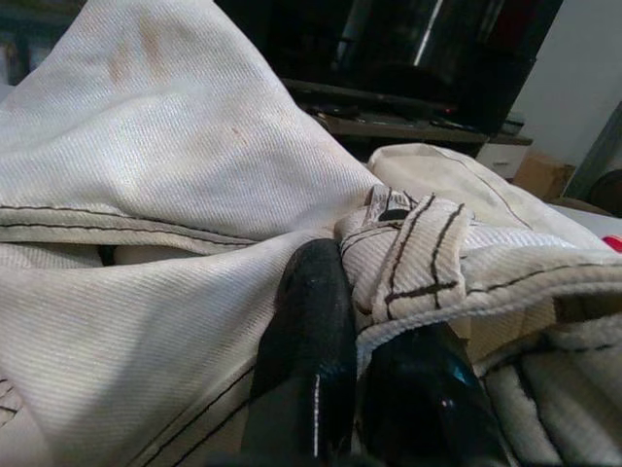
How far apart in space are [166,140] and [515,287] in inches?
3.13

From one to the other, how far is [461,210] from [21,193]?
0.302 ft

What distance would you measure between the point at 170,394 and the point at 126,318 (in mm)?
19

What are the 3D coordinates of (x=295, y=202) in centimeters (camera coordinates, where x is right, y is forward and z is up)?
(-0.4, 10.0, 0.8)

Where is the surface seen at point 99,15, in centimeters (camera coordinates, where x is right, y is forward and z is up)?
(-5.4, 10.0, 5.5)

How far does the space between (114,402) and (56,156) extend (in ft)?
0.176

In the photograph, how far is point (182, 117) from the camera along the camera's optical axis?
3.82 inches

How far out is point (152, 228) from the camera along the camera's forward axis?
9.0 centimetres

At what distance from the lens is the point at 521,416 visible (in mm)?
65

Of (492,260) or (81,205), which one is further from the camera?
(81,205)

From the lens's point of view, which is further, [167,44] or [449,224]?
[167,44]

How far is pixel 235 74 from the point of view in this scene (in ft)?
0.325

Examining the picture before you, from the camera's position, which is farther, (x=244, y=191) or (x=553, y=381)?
(x=244, y=191)

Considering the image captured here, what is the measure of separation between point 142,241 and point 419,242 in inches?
2.37

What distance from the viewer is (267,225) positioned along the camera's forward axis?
9.8 cm

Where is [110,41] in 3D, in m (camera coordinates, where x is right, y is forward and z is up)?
(-0.051, 0.101, 0.049)

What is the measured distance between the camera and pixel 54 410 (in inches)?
2.67

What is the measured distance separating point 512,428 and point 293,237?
0.182 ft

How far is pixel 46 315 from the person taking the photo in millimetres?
70

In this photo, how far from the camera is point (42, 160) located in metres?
0.087

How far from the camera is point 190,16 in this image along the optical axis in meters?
0.098
